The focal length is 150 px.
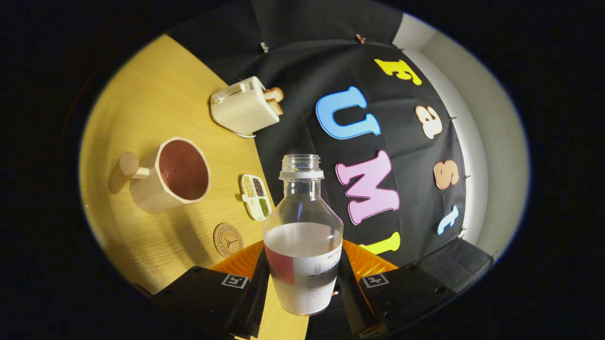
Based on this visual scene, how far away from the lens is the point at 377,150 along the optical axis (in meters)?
0.724

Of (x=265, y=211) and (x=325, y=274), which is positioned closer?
(x=325, y=274)

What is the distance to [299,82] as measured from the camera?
2.403 feet

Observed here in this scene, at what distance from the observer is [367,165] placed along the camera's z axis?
2.389ft

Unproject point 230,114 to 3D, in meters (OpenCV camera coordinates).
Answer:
(-0.211, -0.197, 0.362)

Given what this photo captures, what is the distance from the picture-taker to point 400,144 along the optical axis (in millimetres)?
720

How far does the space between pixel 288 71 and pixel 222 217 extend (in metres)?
0.951

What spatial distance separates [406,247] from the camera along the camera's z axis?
733mm

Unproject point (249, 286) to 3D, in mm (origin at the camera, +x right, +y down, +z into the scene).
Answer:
(-33, 73, 62)

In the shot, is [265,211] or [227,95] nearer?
[227,95]

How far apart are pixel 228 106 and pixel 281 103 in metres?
0.462

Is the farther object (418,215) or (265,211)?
(418,215)

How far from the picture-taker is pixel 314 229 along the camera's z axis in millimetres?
93

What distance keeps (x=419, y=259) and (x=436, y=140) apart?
960 mm

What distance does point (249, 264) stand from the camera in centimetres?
9.0

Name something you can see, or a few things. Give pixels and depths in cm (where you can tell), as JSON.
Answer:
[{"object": "coaster", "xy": [228, 240], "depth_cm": 25.3}, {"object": "table", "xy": [156, 99]}, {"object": "cup", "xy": [176, 174]}, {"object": "uncapped bottle", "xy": [303, 236], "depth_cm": 9.0}]

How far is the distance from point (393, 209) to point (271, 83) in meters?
1.067

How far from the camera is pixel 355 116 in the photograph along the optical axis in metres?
0.725
